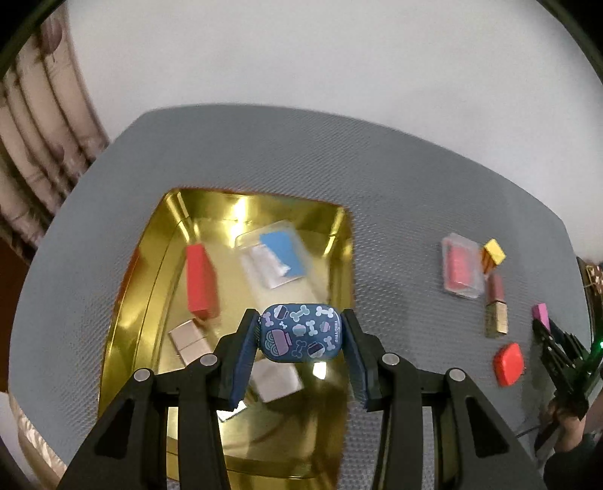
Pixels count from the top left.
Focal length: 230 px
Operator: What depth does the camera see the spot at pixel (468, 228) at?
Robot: 0.277 meters
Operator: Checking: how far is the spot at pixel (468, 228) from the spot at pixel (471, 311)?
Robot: 0.130 meters
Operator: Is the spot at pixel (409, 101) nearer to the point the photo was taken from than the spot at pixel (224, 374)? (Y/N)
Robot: N
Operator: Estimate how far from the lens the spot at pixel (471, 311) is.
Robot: 0.217 meters
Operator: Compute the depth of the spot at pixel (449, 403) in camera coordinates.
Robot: 0.055 meters
